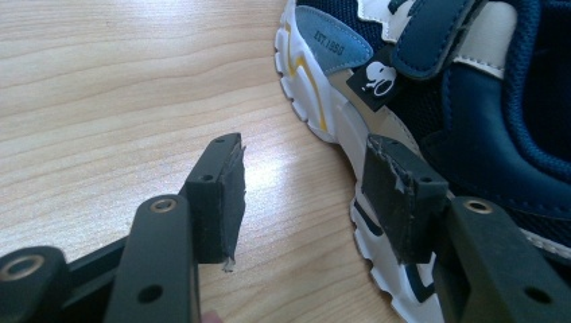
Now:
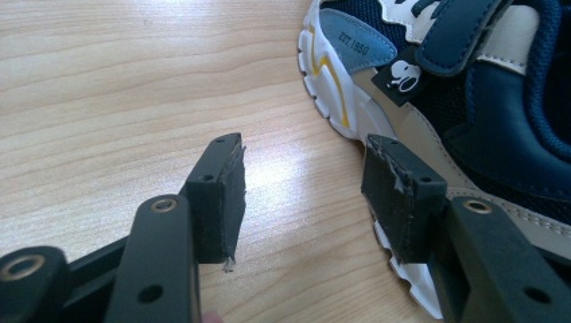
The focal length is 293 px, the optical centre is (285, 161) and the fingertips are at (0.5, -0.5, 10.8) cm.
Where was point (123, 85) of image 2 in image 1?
[83, 93]
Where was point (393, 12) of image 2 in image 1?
[370, 9]
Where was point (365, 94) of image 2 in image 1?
[342, 97]
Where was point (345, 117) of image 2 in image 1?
[323, 121]
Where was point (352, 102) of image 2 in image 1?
[329, 105]
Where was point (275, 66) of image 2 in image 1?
[250, 67]
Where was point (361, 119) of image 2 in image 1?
[339, 122]
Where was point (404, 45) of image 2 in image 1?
[380, 44]
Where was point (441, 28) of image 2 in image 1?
[416, 27]
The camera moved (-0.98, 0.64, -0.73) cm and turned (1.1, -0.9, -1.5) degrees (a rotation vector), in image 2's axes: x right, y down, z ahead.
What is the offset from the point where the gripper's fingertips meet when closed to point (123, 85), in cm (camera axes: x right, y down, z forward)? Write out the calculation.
Match in image 1: (83, 93)
Lens distortion: small
Corrected for the turn = (83, 93) rotated by (-1.1, 0.9, 1.5) degrees = (92, 94)
Parallax in x = 92 - 123 = -31 px
Pixels from centre = 92 - 285 = -193 px
Depth = (focal length * move right - pixels from centre * move ahead) / parallax = (293 * (-0.98) - (-193) * (-0.73)) / (-31) = (-287.14 - 140.89) / (-31) = -428.03 / (-31) = 13.8 cm
Right of the camera = (x - centre x) * depth / focal length = (123 - 285) * 13.8 / 293 = -7.6 cm
Down from the camera = (y - centre y) * depth / focal length = (85 - 161) * 13.8 / 293 = -3.6 cm
Offset = (right, down, depth) - fingertips = (-7.6, -3.6, 13.8) - (0.5, -0.5, 10.8) = (-8.1, -3.1, 3.0) cm
Between the fingers? no
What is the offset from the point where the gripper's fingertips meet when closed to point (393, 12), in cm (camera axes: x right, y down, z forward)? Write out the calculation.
Match in image 1: (370, 9)
Lens distortion: small
Corrected for the turn = (370, 9) rotated by (-1.1, 0.9, 1.5) degrees = (378, 18)
Parallax in x = 378 - 393 = -15 px
Pixels from centre = 378 - 285 = 93 px
Depth = (focal length * move right - pixels from centre * move ahead) / parallax = (293 * (-0.98) - 93 * (-0.73)) / (-15) = (-287.14 - (-67.89)) / (-15) = -219.25 / (-15) = 14.6 cm
Right of the camera = (x - centre x) * depth / focal length = (393 - 285) * 14.6 / 293 = 5.4 cm
Down from the camera = (y - centre y) * depth / focal length = (12 - 161) * 14.6 / 293 = -7.4 cm
Offset = (right, down, depth) - fingertips = (5.4, -7.4, 14.6) - (0.5, -0.5, 10.8) = (4.9, -6.9, 3.8) cm
Between the fingers? no
